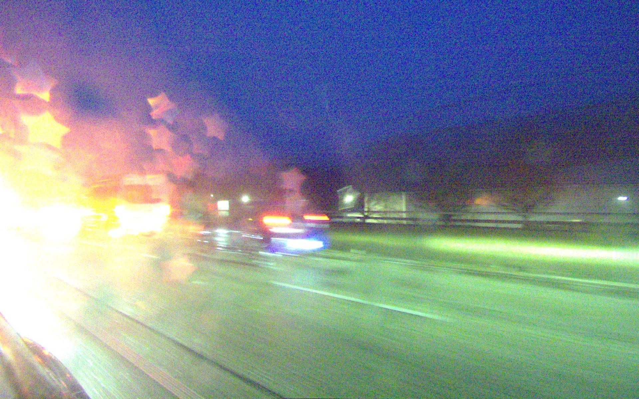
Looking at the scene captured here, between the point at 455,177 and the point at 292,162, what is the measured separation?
27577 mm

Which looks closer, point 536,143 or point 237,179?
point 536,143

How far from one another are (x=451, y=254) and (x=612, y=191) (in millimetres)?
57119

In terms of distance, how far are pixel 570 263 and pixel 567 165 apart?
27.7 m

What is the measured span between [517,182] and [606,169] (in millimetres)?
66438

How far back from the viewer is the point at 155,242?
13.4m

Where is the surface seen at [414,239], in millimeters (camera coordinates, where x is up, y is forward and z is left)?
(-953, 7996, -2409)

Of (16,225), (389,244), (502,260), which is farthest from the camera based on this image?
(16,225)

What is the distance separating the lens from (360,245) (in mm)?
8957

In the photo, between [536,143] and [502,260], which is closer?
[502,260]

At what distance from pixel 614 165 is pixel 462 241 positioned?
9335 cm

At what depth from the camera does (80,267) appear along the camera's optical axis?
8.26 m

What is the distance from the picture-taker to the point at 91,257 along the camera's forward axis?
982 centimetres

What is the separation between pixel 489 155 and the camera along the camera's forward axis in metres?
31.3

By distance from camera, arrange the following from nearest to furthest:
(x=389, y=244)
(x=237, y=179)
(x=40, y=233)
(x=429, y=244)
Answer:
(x=429, y=244) < (x=389, y=244) < (x=40, y=233) < (x=237, y=179)

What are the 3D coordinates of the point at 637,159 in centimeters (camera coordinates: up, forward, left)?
(774, 6787, -6592)

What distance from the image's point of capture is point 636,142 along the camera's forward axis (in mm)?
14592

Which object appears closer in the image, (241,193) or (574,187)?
(574,187)

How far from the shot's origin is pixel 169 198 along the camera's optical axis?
1386 centimetres

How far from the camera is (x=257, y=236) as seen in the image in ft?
24.9

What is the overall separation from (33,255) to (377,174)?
1424 inches

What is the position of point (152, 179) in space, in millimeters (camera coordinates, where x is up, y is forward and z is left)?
(758, 13419, 6541)

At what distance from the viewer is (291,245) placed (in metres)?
6.97
